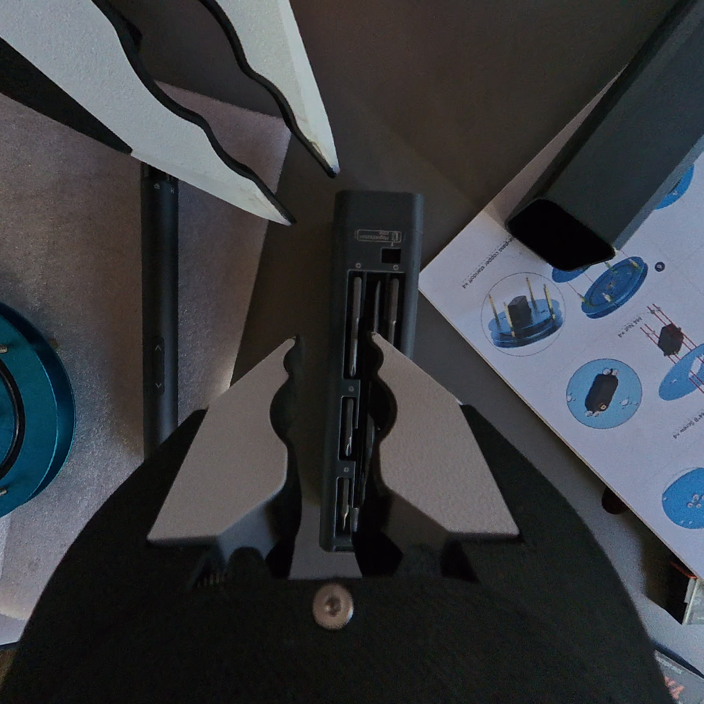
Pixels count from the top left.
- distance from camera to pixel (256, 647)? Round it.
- The camera is 4 centimetres from pixel (256, 647).
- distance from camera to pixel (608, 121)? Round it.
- The camera is 15 centimetres from pixel (608, 121).
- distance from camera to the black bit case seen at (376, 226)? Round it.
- The camera is 15 centimetres from the black bit case seen at (376, 226).
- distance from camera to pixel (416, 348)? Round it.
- The camera is 20 centimetres from pixel (416, 348).
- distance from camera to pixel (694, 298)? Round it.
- The camera is 20 centimetres from pixel (694, 298).
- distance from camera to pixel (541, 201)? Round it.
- The camera is 17 centimetres from pixel (541, 201).
